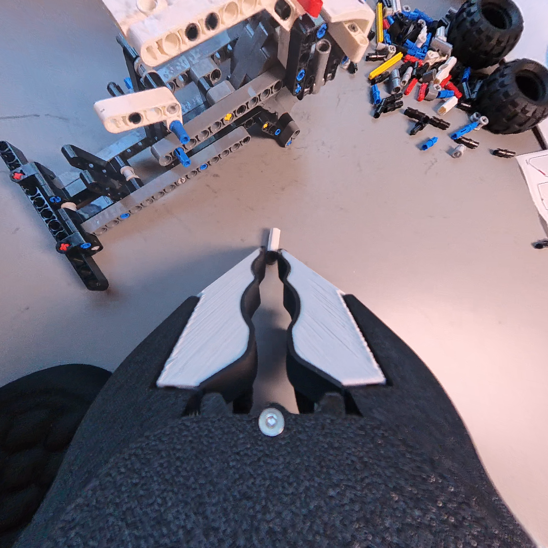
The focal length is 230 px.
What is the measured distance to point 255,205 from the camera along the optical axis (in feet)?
0.525

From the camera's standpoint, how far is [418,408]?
2.29 inches

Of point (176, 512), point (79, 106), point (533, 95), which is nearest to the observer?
point (176, 512)

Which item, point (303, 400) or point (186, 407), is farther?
point (303, 400)

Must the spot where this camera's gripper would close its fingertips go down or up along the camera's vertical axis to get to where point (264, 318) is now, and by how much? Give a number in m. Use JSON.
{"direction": "down", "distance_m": 0.043}

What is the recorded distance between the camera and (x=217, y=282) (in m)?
0.104

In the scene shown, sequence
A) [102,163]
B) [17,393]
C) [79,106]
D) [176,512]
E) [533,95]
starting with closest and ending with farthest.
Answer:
[176,512] < [17,393] < [102,163] < [79,106] < [533,95]

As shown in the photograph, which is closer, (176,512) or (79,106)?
(176,512)

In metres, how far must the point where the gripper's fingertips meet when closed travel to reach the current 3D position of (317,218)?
0.042

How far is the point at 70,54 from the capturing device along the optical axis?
158mm

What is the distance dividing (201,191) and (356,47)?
11.5cm

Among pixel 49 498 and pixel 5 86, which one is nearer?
pixel 49 498

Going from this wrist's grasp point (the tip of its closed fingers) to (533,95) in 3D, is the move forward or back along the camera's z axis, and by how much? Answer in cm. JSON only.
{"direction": "forward", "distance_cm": 3.7}

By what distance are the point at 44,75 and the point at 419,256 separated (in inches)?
11.34

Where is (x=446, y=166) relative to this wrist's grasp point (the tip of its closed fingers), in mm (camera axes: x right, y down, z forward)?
(140, -73, 34)

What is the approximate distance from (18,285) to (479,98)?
1.175 ft

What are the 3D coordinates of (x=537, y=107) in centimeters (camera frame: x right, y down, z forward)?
(20.1, -12.7, 17.5)

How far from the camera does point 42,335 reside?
130 mm

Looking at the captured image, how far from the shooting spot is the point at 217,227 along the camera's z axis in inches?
6.06

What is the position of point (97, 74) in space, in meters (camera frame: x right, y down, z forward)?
(-0.122, -0.138, 0.159)

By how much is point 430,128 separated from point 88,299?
28.2cm

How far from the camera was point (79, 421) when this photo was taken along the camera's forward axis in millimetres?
110

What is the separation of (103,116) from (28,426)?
0.457 feet

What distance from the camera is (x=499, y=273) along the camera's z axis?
0.177 meters

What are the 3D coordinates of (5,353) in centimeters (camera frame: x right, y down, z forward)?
(-14.7, 4.3, 12.6)

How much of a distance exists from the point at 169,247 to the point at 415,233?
17.6 cm

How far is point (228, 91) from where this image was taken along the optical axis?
12.0 cm
